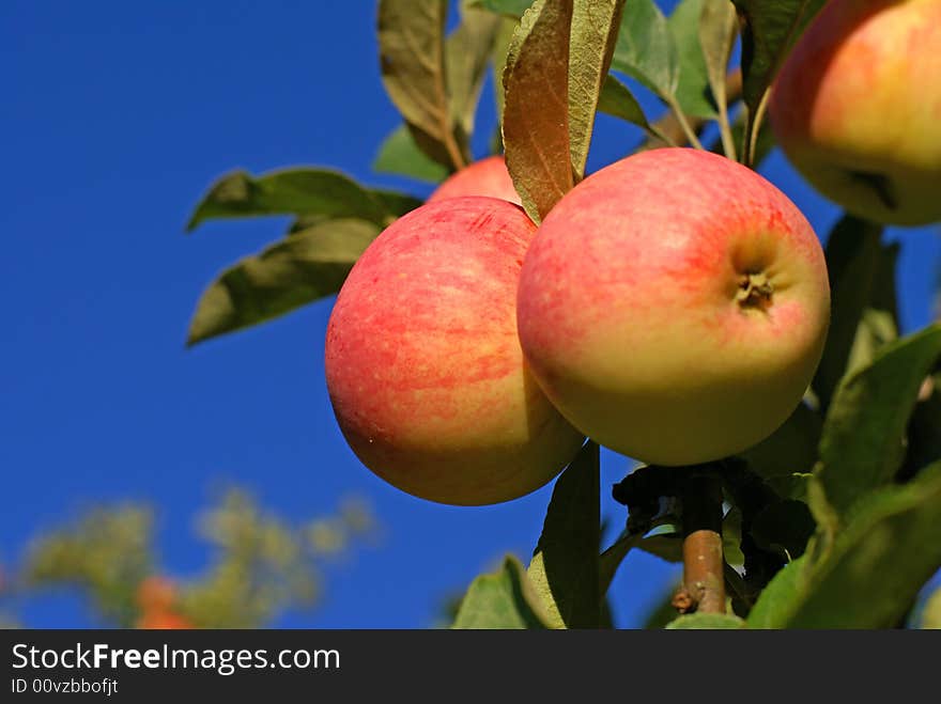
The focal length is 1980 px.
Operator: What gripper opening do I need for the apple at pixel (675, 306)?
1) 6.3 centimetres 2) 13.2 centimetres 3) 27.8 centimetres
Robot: 1
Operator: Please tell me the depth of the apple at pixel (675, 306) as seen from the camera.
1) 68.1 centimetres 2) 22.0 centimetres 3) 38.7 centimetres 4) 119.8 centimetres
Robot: 3
